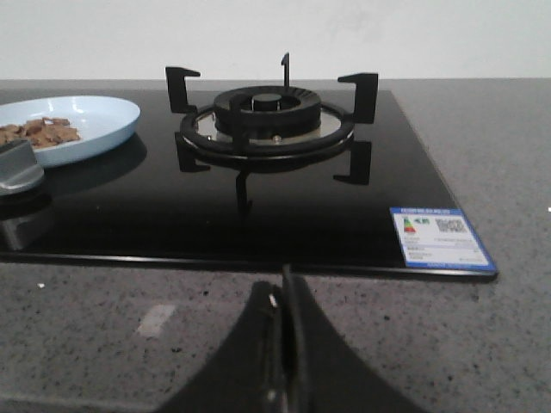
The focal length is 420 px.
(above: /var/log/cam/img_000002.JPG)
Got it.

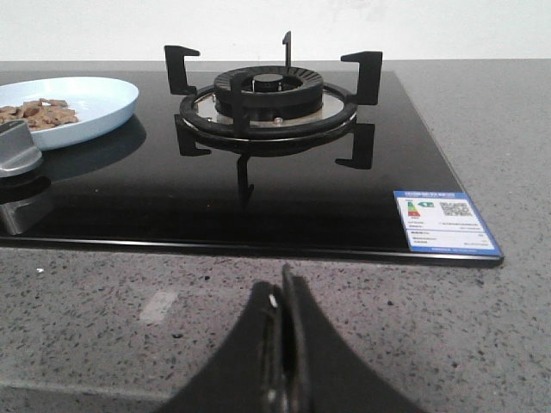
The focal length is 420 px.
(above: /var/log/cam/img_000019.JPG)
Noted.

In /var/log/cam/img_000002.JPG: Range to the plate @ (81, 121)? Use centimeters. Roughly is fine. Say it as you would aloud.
Forty-seven centimetres
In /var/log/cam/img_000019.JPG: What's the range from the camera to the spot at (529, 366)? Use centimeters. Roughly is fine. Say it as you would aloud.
Seventeen centimetres
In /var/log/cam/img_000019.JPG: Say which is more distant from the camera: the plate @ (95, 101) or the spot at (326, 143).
The plate @ (95, 101)
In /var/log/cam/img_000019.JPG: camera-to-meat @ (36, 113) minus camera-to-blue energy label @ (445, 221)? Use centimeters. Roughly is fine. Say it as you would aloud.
Seventeen centimetres
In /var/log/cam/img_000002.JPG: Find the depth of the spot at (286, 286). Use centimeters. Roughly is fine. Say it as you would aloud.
Eleven centimetres
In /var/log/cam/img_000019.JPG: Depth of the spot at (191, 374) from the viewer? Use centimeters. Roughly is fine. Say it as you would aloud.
Seventeen centimetres
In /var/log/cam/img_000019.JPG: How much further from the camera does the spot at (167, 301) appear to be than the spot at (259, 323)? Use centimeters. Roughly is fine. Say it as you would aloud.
Twelve centimetres
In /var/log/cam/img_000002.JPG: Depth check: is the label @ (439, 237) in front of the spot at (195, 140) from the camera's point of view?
Yes
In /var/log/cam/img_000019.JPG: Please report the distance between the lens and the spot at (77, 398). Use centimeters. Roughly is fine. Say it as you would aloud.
Seventeen centimetres
